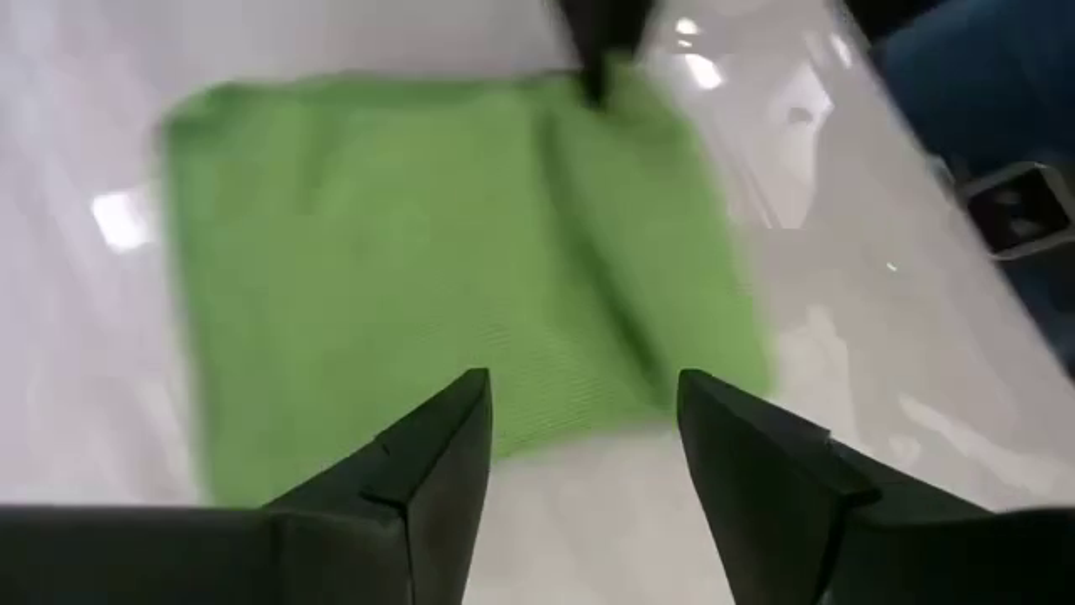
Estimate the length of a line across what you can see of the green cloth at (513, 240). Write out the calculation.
Physical span: about 20.0 cm
Opposite edges: (187, 305), (716, 201)
Apparent span = sqrt((716 - 187)^2 + (305 - 201)^2) = 539 px
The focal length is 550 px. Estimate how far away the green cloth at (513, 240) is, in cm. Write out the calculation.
Distance from the camera = focal length * physical span / apparent span = 550 * 20.0 / 539 = 20.4 cm
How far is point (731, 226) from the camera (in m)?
0.25
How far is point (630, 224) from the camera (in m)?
0.22
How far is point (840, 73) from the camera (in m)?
0.31
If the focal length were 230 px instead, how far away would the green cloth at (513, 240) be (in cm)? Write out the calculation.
Distance from the camera = focal length * physical span / apparent span = 230 * 20.0 / 539 = 8.5 cm
